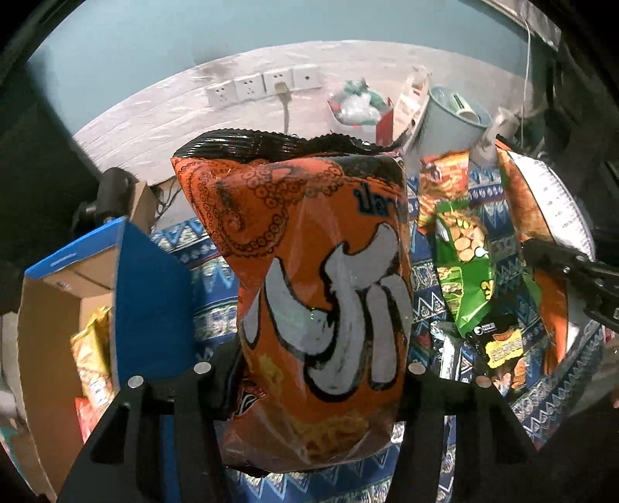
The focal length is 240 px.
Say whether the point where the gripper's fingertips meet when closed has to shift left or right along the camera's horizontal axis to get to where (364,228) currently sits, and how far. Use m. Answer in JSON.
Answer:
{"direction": "right", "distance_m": 0.018}

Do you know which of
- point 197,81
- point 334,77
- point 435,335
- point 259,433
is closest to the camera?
point 259,433

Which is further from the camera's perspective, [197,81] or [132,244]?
[197,81]

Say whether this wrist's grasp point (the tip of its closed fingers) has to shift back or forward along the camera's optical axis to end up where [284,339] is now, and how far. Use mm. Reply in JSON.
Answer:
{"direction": "back", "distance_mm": 64}

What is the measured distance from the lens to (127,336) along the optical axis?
0.110 meters

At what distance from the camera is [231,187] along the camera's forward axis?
7.0cm

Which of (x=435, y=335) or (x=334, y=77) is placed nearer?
(x=435, y=335)

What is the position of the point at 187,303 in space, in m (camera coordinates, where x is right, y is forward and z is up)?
(-0.116, 0.206, -0.041)

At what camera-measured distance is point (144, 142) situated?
58.5 centimetres

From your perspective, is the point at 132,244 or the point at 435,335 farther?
the point at 435,335

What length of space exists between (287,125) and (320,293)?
799 millimetres

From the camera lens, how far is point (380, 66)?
0.535 meters

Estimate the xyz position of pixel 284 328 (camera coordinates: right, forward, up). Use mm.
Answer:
(-7, 68, -20)

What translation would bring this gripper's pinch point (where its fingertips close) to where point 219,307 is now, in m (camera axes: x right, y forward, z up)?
(-0.082, 0.075, -0.008)

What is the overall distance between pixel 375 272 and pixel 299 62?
0.721 metres

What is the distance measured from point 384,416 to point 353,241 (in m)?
0.059

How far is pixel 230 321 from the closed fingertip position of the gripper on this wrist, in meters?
0.099

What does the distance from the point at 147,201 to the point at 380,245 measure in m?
0.900

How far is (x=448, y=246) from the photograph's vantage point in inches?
7.57

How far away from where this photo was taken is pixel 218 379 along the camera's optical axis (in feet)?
0.234

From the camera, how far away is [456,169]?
0.653 ft

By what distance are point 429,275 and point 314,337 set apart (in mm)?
213

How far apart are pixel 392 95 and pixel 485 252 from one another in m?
0.749

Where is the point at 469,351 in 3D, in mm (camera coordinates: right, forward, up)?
(175, 200, -99)

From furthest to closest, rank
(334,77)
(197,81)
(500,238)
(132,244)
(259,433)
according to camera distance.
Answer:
(334,77) > (197,81) > (500,238) > (132,244) > (259,433)

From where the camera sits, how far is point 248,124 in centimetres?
66.9

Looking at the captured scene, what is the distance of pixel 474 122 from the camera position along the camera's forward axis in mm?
490
